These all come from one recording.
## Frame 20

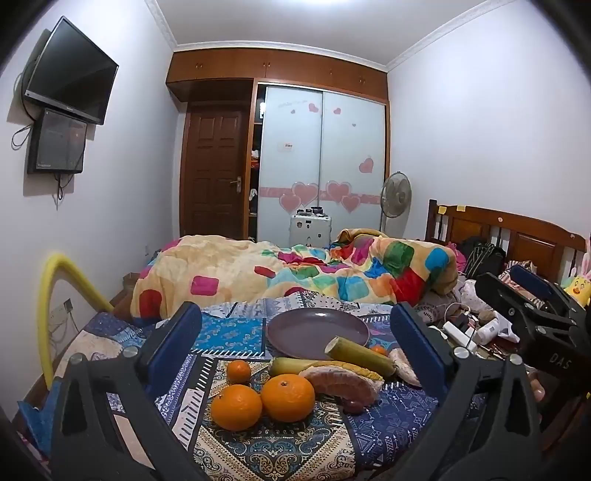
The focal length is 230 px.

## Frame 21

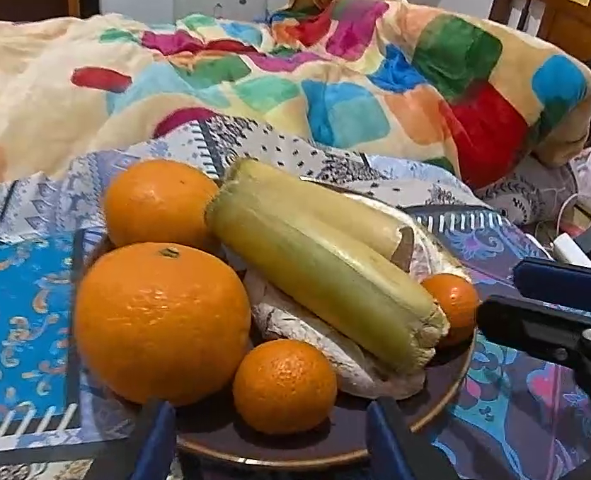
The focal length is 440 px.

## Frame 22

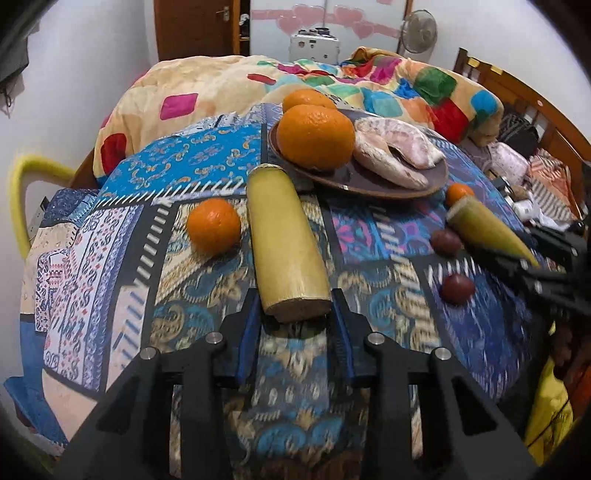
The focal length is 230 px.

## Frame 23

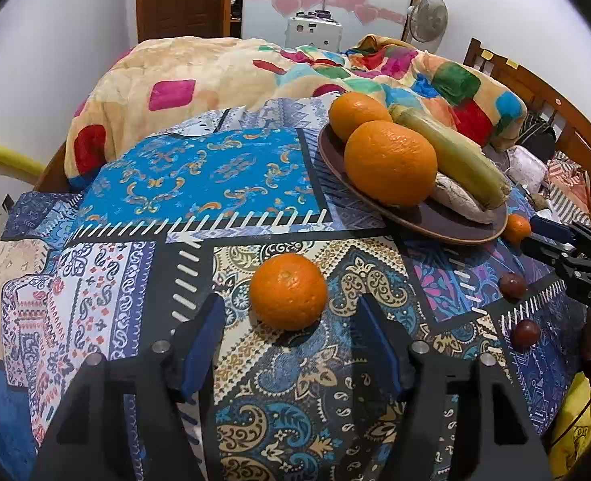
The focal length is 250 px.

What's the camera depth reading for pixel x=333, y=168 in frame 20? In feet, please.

Its depth is about 7.5 feet.

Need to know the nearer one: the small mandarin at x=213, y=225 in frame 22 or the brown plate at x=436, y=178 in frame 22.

That would be the small mandarin.

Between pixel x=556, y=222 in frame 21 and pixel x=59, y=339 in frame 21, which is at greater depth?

Probably pixel x=556, y=222 in frame 21.

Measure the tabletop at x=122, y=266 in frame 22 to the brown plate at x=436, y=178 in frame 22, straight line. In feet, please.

It comes to 0.9 feet.

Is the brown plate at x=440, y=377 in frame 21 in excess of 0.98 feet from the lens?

no

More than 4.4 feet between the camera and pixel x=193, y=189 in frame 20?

yes

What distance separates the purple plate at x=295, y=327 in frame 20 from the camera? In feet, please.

Roughly 1.4 feet from the viewpoint.

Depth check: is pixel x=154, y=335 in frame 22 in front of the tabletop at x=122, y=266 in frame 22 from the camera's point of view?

yes

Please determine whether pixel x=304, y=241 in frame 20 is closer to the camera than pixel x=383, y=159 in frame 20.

yes

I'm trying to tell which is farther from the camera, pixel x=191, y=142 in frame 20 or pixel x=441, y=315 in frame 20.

Pixel x=191, y=142 in frame 20 is farther.

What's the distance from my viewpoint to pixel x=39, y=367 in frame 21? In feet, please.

0.6 feet or so.

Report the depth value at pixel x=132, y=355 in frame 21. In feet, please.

Roughly 0.4 feet from the viewpoint.

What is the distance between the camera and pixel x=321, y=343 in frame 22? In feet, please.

The camera is 0.4 feet from pixel x=321, y=343 in frame 22.

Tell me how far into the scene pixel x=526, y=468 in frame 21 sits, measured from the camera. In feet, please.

0.5 feet from the camera.

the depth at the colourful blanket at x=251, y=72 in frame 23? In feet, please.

Approximately 1.4 feet.

